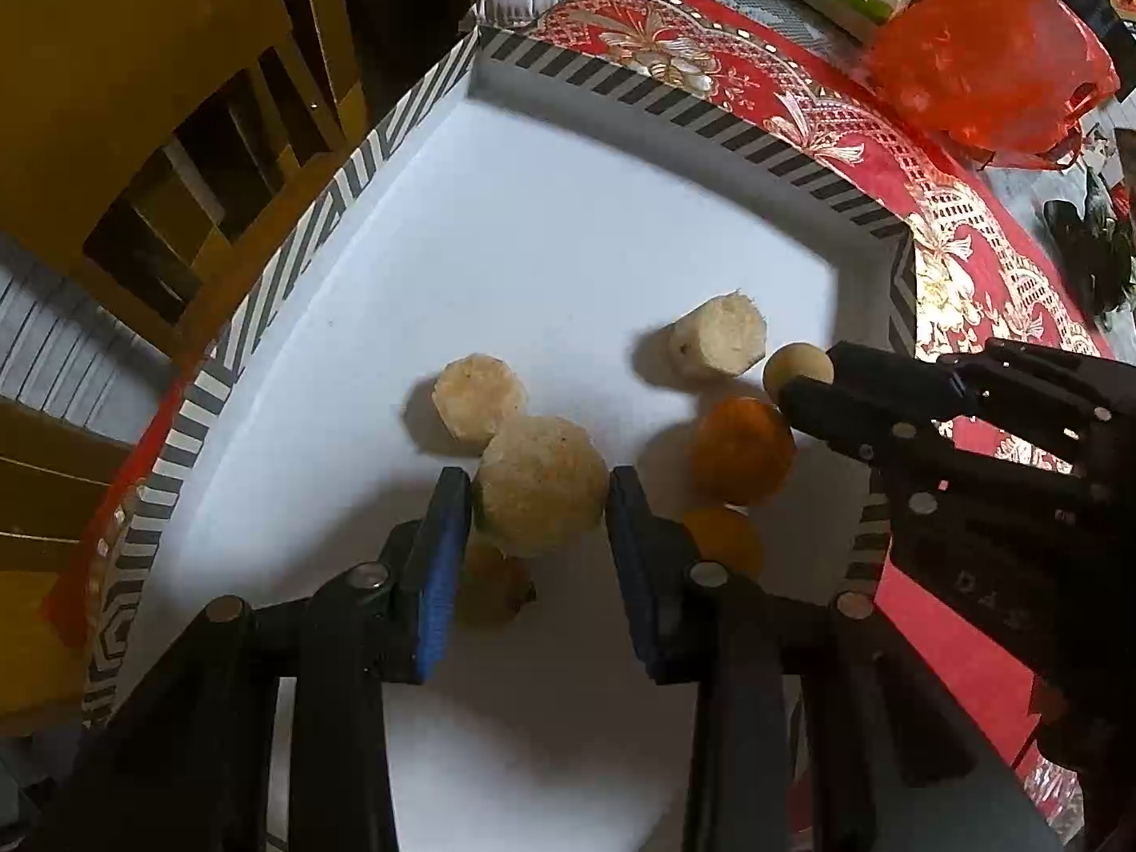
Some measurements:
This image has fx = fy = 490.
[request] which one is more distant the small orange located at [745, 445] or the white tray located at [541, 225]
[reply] white tray
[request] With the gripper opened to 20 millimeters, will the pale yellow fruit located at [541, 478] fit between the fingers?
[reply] Nope
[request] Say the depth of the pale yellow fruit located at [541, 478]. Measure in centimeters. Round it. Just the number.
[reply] 11
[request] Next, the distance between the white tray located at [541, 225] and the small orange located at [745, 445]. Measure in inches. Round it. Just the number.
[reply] 4
